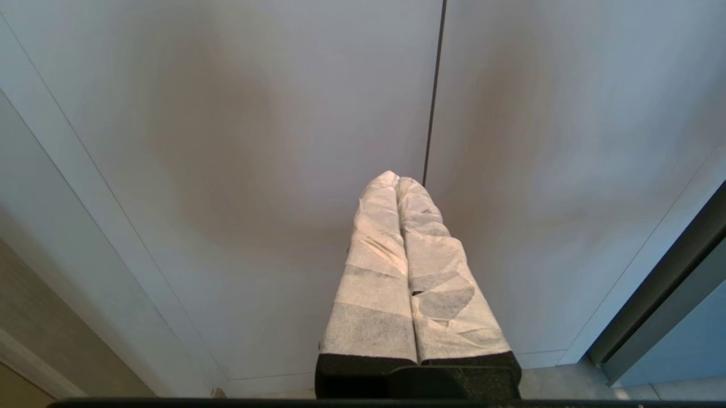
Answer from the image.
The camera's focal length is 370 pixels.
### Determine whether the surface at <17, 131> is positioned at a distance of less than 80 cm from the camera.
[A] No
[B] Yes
[B] Yes

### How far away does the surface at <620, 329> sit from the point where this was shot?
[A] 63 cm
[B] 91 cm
[B] 91 cm

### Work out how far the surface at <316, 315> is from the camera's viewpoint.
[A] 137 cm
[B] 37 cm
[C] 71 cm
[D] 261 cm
[C] 71 cm

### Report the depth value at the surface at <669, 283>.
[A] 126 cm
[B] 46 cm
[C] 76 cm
[C] 76 cm

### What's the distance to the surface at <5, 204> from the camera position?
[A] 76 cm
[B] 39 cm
[B] 39 cm

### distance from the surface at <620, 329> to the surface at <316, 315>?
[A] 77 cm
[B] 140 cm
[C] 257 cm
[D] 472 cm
[A] 77 cm

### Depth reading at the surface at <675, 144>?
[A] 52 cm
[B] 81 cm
[A] 52 cm

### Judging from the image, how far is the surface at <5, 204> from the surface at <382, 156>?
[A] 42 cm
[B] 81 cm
[A] 42 cm

